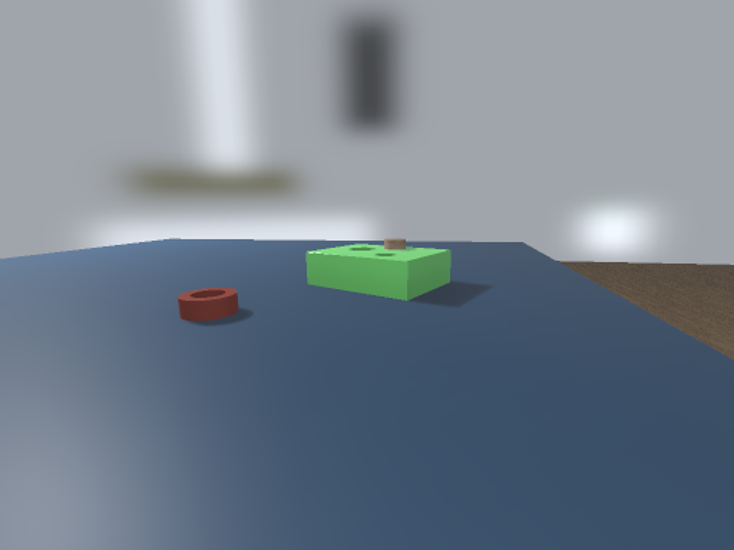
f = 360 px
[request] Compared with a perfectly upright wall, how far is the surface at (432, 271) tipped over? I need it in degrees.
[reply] 0 deg
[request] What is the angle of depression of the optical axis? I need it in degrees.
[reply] 11 deg
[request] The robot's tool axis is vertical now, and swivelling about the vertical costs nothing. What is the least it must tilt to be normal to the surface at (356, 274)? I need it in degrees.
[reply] 90 deg
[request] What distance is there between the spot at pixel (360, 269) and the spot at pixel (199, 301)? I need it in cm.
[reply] 17.3 cm
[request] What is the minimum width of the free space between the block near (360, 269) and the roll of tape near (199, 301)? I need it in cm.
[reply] 11.8 cm
